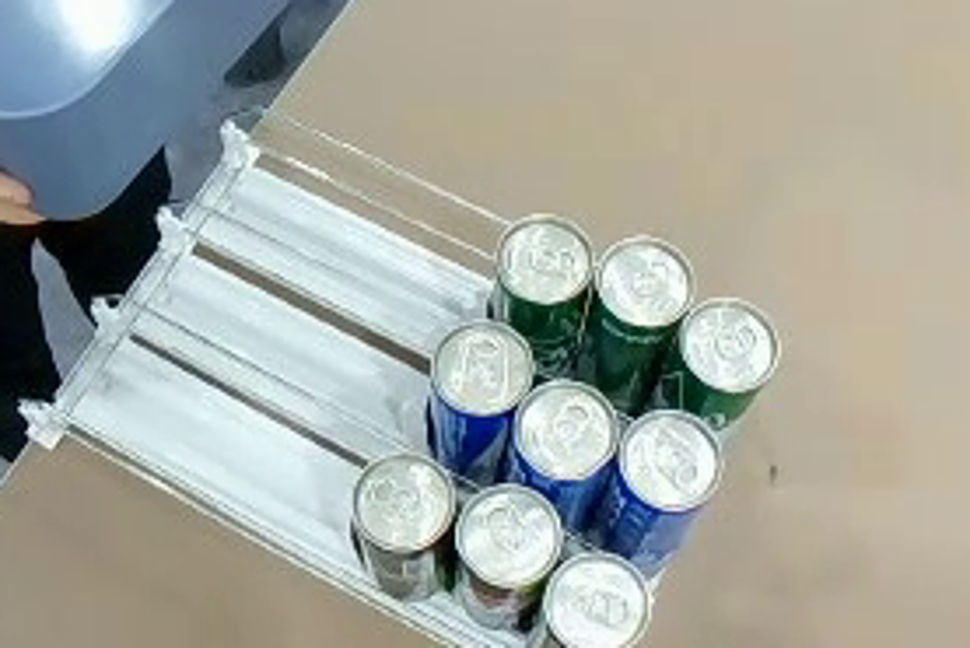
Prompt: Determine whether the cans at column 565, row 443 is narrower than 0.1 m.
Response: Yes.

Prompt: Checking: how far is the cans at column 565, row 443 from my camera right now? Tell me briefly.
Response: About 0.602 m.

